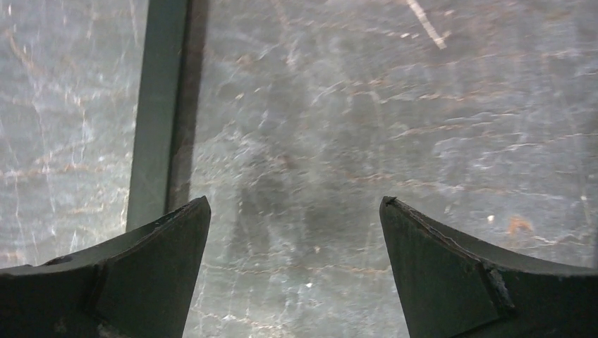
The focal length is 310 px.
Prompt: distance from the spot at pixel (470, 153) to the spot at pixel (192, 177)? (Unit: cm) Round it. Digits only.
Response: 18

Prompt: Where along the depth axis is the spot at pixel (192, 177), counting from the camera? (Unit: cm) Round it. Digits only.
Response: 19

Prompt: Work out how far the spot at pixel (322, 167) is from the camera's viewpoint. (Unit: cm) Round it. Digits only.
Response: 20

Prompt: Has the spot at pixel (470, 153) got more than 30 cm of space between it and the camera?
Response: no

Prompt: Say the depth of the spot at pixel (391, 319). (Unit: cm) Round it. Digits only.
Response: 21

Prompt: Give me the range from the camera to the spot at pixel (217, 51). (Unit: cm) Round it. Digits only.
Response: 19

Prompt: Depth of the spot at pixel (415, 109) from the viewer? (Unit: cm) Round it. Digits only.
Response: 20

